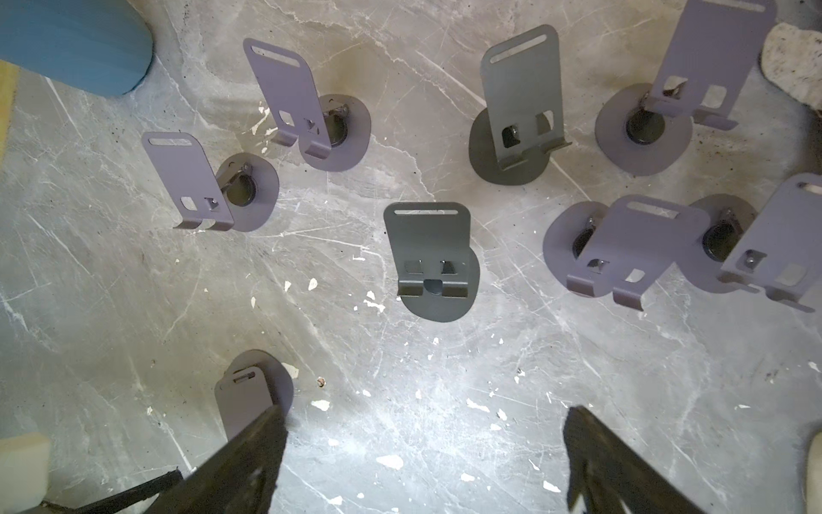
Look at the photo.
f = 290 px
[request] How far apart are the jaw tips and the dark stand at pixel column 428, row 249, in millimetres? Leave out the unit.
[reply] 132
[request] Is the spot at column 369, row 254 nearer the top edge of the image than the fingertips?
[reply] yes
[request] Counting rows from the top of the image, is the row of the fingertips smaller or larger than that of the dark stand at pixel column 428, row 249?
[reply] larger
